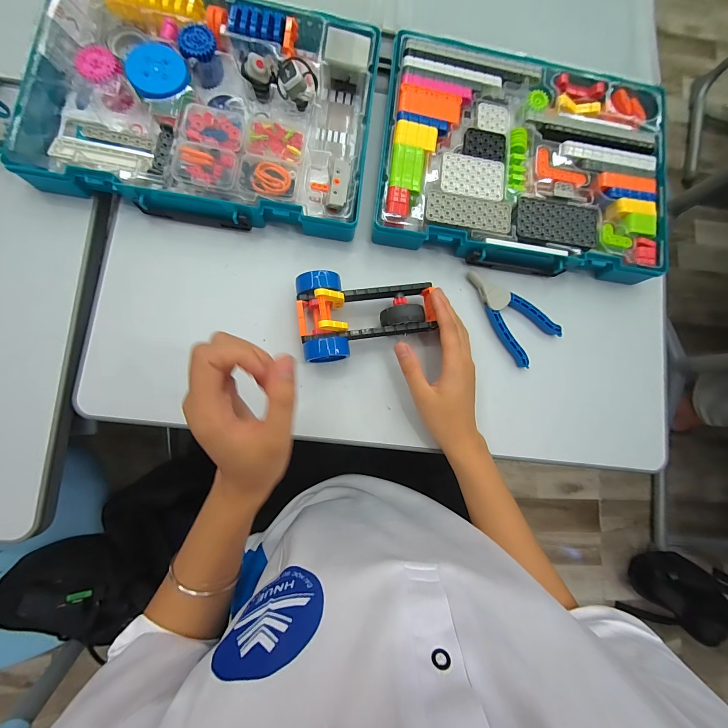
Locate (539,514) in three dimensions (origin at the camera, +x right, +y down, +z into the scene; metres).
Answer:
(0.563, 0.483, 1.048)

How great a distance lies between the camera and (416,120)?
38.4 cm

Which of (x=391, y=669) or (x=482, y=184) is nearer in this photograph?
(x=391, y=669)

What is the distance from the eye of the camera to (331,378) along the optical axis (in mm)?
379

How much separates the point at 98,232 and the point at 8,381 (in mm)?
243

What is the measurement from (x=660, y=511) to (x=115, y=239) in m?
1.540

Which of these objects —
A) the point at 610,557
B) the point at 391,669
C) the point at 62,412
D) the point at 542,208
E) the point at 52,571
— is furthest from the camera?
the point at 610,557

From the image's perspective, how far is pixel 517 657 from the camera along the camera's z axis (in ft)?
0.619

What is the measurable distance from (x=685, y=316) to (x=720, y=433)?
0.440m

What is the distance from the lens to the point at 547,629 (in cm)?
21.3

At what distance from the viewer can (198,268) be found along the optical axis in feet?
1.243

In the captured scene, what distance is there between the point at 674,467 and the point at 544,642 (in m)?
1.574

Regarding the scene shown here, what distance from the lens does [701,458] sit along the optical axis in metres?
1.225

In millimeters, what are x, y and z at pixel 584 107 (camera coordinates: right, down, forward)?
(287, -334, 426)

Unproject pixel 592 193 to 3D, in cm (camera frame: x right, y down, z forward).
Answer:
(28.4, -21.3, 40.7)

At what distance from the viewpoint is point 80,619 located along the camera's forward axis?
51.8cm

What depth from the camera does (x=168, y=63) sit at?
1.176ft

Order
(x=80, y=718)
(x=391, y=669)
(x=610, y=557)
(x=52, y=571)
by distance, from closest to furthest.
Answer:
(x=391, y=669)
(x=80, y=718)
(x=52, y=571)
(x=610, y=557)

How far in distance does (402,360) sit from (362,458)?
273 millimetres

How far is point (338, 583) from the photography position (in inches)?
8.71

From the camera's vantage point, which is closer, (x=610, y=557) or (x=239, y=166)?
(x=239, y=166)

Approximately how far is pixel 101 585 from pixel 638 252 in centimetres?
92.9
